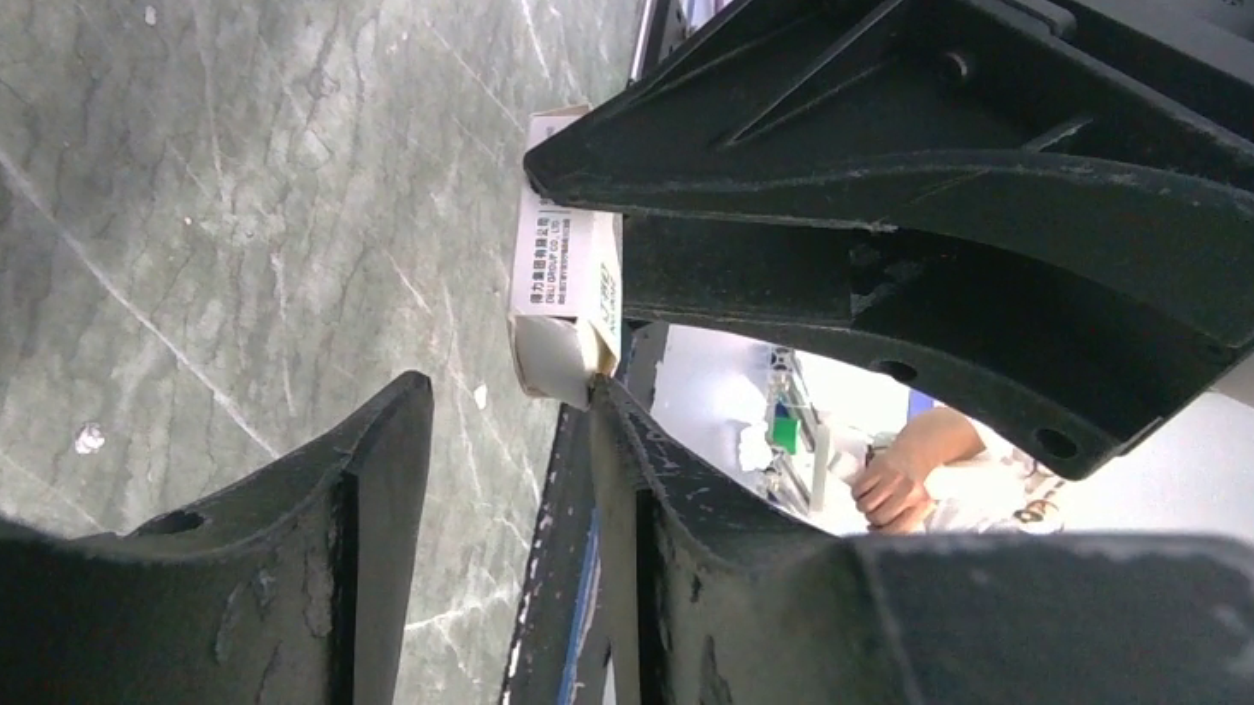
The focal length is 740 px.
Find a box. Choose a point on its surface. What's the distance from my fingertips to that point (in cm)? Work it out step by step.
Where the fingertips would meet: at (508, 385), depth ≈ 14.9 cm
Box: at (568, 238), depth ≈ 14.2 cm
Ahead = object depth − fingertip depth = 14.2 − 14.9 = -0.7 cm
Right of the fingertips ≈ 1.2 cm
Down from the fingertips ≈ -2.9 cm
Total distance = √(ahead² + right² + down²) = √((-0.7)² + 1.2² + (-2.9)²) = 3.2 cm
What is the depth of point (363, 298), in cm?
24.0
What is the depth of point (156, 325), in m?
0.17
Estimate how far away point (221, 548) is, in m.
0.06
